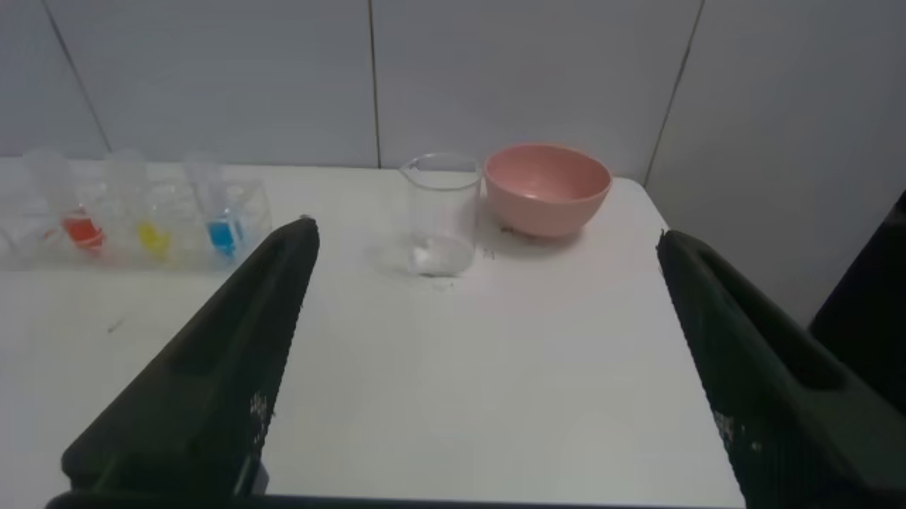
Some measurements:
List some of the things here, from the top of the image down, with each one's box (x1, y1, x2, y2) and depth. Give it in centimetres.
1. pink bowl: [486, 144, 612, 238], 60.4 cm
2. plastic test tube: [23, 148, 105, 253], 43.6 cm
3. plastic test tube: [106, 150, 171, 260], 43.4 cm
4. clear glass beaker: [401, 153, 481, 276], 43.2 cm
5. plastic test tube: [184, 154, 243, 260], 46.4 cm
6. clear test tube rack: [0, 177, 272, 271], 53.6 cm

